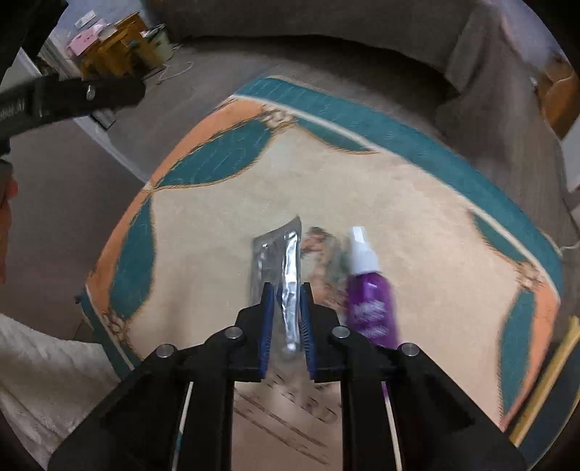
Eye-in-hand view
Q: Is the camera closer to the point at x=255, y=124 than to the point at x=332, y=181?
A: no
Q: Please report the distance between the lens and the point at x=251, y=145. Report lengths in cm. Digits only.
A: 22.3
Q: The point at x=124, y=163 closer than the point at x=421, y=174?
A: no
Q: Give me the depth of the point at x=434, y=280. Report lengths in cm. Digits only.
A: 15.1
